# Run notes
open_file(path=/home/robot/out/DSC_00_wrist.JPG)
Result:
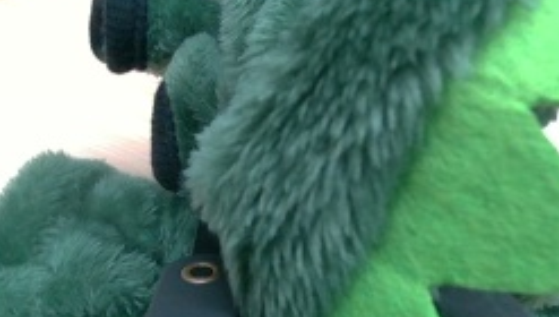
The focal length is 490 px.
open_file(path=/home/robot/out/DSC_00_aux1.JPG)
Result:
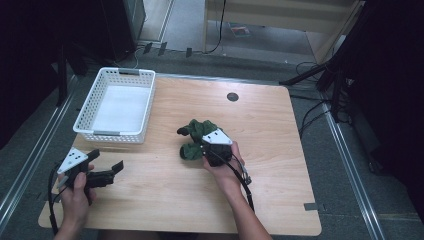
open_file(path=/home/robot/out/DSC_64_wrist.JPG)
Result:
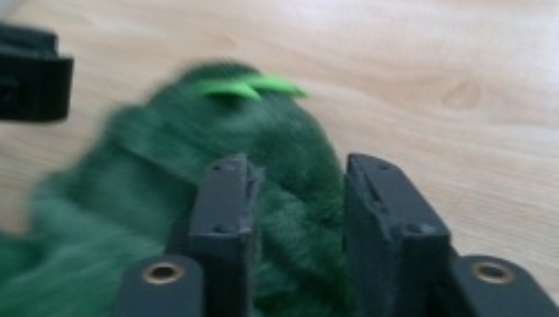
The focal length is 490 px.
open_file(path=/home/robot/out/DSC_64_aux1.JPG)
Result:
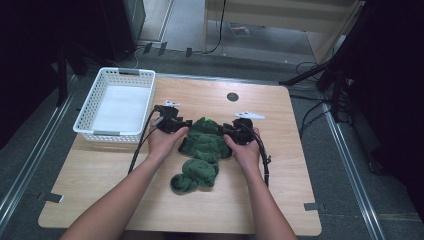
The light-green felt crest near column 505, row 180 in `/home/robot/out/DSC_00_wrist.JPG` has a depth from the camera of 5.6 cm.
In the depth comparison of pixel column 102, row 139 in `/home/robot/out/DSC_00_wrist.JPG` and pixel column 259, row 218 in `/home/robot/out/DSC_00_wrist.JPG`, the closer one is pixel column 259, row 218 in `/home/robot/out/DSC_00_wrist.JPG`.
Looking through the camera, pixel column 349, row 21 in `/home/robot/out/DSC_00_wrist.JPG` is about 6.4 cm away.
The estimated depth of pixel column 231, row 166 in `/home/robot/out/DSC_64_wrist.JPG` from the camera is 9.5 cm.
